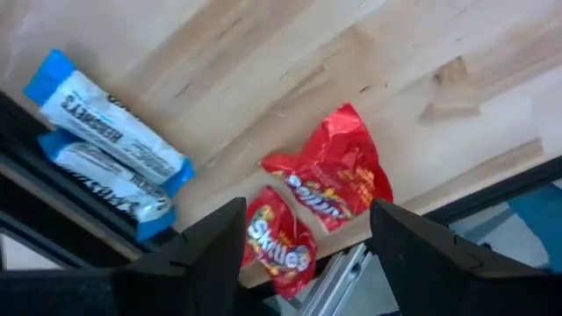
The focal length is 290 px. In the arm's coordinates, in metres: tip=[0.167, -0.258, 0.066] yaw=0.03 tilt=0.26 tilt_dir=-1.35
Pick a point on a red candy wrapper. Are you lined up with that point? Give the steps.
Red candy wrapper: at (332, 175)
Going straight down, the gripper lands at: (295, 125)
Offset right in the picture ~ 0.018 m
Offset up in the picture ~ -0.019 m
Picture right, in the arm's axes = (cos(yaw), sin(yaw)) = (cos(0.03), sin(0.03)) = (1.000, 0.030)
Picture up, in the arm's axes = (-sin(yaw), cos(yaw)) = (-0.030, 1.000)
Move = offset right * picture right + offset up * picture up = 0.018 * (1.000, 0.030) + (-0.019) * (-0.030, 1.000) = (0.019, -0.018) m
New position = tip + move = (0.167, -0.258) + (0.019, -0.018) = (0.186, -0.276) m
Length of the move = sqrt(0.019**2 + (-0.018)**2) = 0.026 m
Lined up (within 0.02 m)? 0.026 >= 0.02, so no
